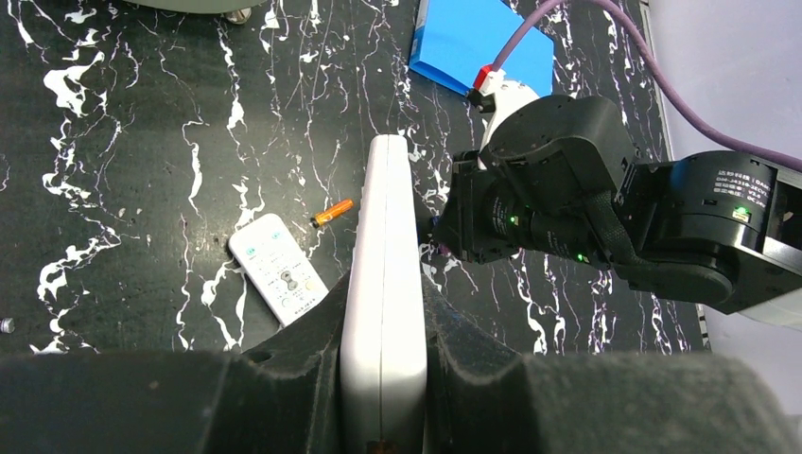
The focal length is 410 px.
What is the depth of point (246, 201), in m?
0.368
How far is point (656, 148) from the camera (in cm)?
70.4
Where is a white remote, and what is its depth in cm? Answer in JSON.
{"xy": [269, 254], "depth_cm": 34.9}
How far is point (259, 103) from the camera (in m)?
0.387
